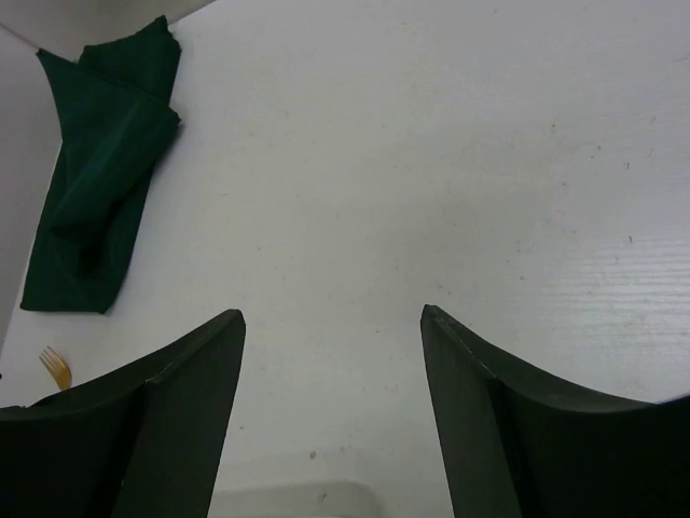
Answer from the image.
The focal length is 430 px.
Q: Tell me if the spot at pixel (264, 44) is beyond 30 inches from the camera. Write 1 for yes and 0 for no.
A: 0
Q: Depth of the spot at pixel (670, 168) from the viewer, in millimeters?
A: Roughly 226 millimeters
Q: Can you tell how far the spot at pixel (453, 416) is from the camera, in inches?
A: Roughly 4.2 inches
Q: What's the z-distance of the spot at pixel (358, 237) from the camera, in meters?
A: Roughly 0.318 meters
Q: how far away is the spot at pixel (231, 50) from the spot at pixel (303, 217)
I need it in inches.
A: Roughly 9.9 inches
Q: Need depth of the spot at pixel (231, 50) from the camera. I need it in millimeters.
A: Roughly 473 millimeters
